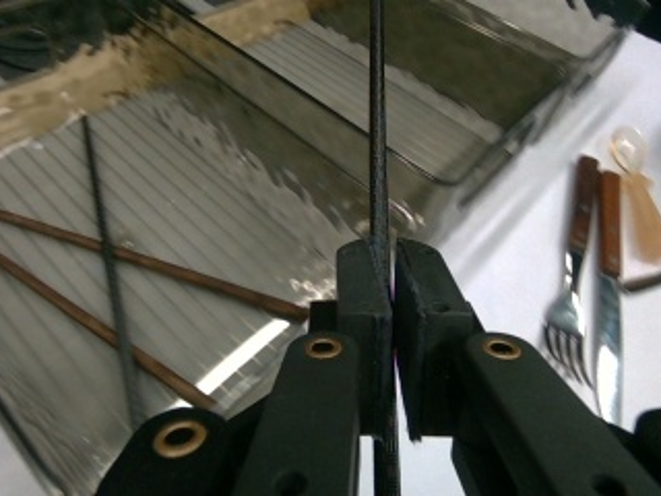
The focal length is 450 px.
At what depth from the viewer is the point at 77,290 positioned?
235 mm

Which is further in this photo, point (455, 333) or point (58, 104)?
point (58, 104)

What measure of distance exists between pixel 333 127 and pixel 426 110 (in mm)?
158

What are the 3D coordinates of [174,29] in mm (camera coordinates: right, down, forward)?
(-95, -133, 273)

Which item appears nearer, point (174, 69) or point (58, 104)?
point (174, 69)

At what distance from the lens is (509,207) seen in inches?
12.17

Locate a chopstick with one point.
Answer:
[379, 156]

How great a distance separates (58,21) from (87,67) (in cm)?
3.1

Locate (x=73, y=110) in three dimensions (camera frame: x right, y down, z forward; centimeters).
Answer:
(-17.4, -9.3, 30.6)

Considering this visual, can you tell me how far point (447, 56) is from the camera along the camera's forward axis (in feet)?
1.136

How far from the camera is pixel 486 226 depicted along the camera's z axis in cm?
29.7

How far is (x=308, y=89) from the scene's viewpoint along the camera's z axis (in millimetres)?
362

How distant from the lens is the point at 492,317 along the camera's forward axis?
10.09 inches

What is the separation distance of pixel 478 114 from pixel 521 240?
120 millimetres

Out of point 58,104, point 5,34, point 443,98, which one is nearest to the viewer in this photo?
point 5,34

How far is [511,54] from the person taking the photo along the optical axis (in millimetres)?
316

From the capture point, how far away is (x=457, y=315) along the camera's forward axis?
7.7 cm

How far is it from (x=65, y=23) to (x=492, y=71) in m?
0.290
